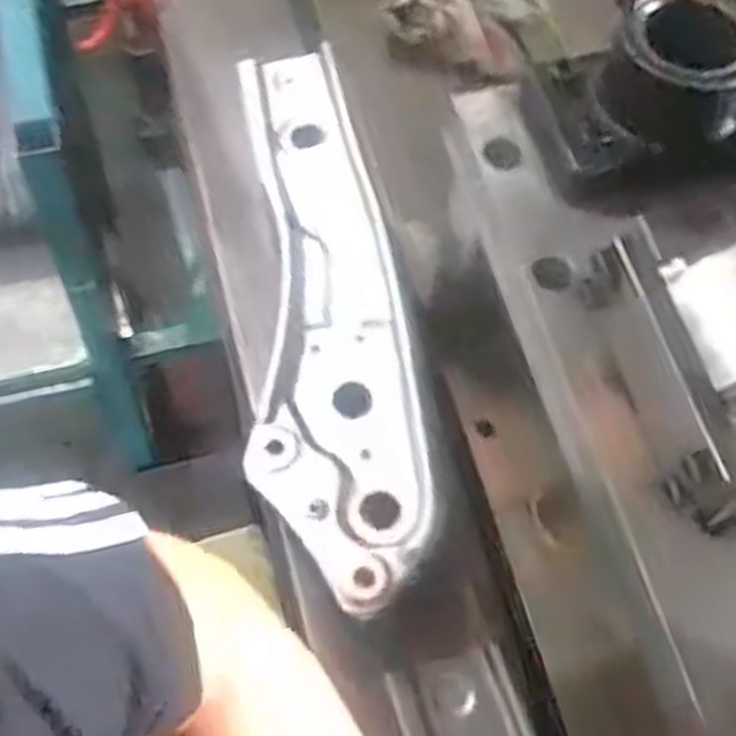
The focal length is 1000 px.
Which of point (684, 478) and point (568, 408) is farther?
point (568, 408)

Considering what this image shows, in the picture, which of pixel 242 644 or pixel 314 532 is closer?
pixel 242 644

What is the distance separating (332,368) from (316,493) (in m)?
0.09

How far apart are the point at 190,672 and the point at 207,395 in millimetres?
923

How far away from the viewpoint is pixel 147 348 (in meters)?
1.22

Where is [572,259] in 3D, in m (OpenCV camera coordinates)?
(0.100, -0.053, 0.490)

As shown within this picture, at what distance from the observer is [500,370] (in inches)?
26.34

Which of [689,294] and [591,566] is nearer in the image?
[689,294]

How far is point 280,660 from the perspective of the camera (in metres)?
0.36

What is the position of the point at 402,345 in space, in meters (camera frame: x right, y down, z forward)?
(0.022, -0.015, 0.649)

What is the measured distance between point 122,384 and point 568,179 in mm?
840

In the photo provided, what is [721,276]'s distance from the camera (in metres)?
0.42

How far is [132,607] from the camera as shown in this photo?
0.31m

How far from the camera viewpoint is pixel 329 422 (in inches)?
25.15

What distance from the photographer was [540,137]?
52.9cm

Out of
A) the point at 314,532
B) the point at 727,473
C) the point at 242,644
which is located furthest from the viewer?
the point at 314,532

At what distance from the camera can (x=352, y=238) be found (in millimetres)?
692

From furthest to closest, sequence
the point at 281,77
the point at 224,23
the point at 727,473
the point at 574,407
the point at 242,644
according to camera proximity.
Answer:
1. the point at 224,23
2. the point at 281,77
3. the point at 574,407
4. the point at 727,473
5. the point at 242,644

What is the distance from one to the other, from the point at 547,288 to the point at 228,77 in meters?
0.52

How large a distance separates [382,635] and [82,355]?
0.70m

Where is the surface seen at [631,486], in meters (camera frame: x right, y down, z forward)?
(0.123, 0.055, 0.471)

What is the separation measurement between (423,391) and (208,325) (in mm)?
586

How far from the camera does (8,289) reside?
120.8 cm
